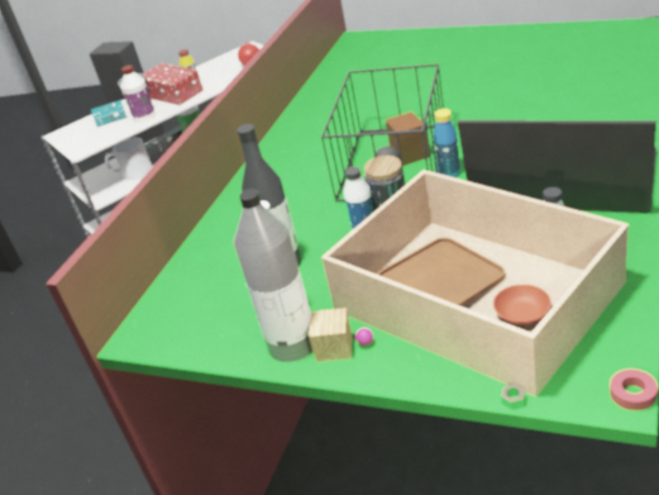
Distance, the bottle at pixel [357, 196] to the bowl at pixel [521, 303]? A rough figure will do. about 0.4 m
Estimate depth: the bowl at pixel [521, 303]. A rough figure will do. about 1.3 m
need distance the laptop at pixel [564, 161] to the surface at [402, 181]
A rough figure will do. about 0.3 m
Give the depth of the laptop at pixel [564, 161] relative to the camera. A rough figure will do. about 1.5 m
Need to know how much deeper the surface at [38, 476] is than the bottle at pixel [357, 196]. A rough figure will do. about 0.8 m
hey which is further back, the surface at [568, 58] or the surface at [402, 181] the surface at [568, 58]
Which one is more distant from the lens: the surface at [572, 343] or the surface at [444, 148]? the surface at [444, 148]
